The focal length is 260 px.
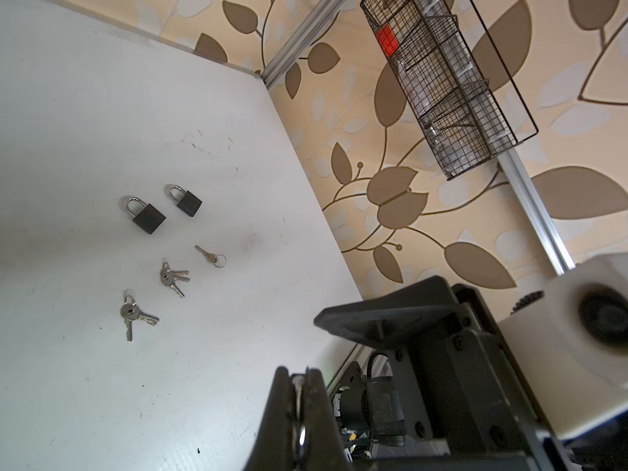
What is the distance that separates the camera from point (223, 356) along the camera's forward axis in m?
0.369

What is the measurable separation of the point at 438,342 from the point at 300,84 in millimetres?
772

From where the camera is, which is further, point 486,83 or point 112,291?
point 486,83

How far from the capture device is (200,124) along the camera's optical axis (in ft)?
1.642

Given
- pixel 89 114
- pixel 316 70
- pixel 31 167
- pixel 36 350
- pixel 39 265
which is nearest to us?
pixel 36 350

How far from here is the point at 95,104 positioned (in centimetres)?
36.0

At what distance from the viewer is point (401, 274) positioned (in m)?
0.723

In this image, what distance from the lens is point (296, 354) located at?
47.3 centimetres

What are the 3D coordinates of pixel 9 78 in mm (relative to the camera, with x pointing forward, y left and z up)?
(293, 364, 175)

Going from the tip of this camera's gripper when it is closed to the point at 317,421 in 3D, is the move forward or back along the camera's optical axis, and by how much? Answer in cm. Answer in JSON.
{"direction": "back", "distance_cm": 2.5}

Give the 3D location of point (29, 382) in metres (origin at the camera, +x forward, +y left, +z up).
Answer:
(0.225, 0.260, -0.125)

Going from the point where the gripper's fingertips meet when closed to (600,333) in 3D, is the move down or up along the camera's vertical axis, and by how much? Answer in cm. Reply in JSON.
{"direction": "up", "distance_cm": 1.8}

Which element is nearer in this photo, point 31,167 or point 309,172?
point 31,167

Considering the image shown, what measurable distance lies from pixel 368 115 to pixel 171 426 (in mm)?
701

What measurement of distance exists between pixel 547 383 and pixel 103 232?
41.9 cm

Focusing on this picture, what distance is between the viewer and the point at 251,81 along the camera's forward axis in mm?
699

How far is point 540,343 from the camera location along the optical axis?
139mm

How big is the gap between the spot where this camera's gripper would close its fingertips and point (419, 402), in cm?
10.6

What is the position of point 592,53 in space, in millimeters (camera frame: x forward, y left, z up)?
(474, -473, 291)

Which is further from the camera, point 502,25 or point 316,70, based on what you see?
point 316,70

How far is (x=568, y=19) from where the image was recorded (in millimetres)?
480

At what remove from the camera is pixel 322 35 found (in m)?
0.703

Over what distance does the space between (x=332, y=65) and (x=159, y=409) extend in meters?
0.774

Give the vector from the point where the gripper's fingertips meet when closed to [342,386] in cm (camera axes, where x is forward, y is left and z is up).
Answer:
(42.5, -5.9, -22.6)

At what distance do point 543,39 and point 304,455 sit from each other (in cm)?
71.5

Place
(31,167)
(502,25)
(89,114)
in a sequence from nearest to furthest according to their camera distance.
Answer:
1. (31,167)
2. (89,114)
3. (502,25)
